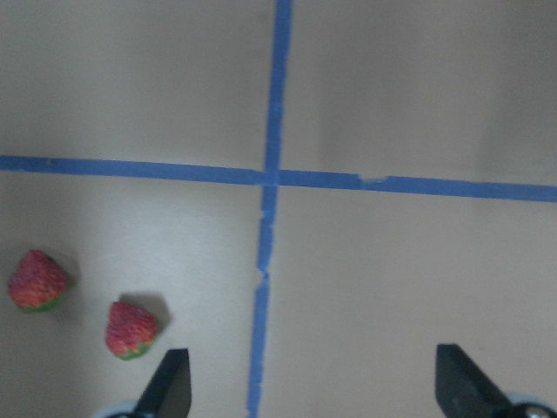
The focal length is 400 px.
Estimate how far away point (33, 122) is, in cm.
24.6
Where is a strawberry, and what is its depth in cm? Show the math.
Position in the image: (37, 283)
Opposite edges: (16, 271), (59, 296)
Apparent span = √((59 - 16)² + (296 - 271)²) = 50 px
Real span ≈ 2.9 cm
Depth = focal length · real span / apparent span = 400 · 2.9 / 50 = 23.2 cm
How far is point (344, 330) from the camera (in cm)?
27.2
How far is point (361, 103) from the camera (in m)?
0.236
